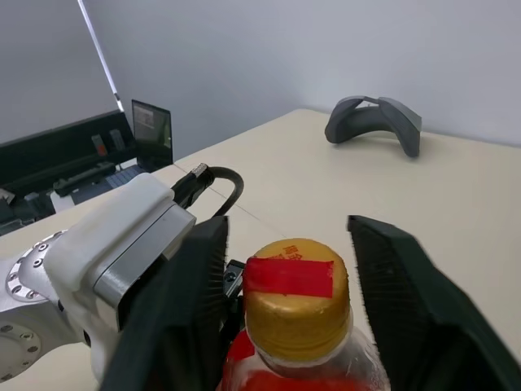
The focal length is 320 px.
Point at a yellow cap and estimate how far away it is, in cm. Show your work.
Pixel: (295, 327)
Opposite edges: (245, 300), (348, 300)
Apparent size = 348 - 245 = 103 px
True size ≈ 2.6 cm
Distance from the camera = focal length * true size / apparent size = 320 * 2.6 / 103 = 8.1 cm
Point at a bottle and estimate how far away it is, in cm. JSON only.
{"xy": [301, 344], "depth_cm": 7.5}
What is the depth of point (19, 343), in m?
0.187
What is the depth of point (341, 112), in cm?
55.2
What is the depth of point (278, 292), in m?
0.079
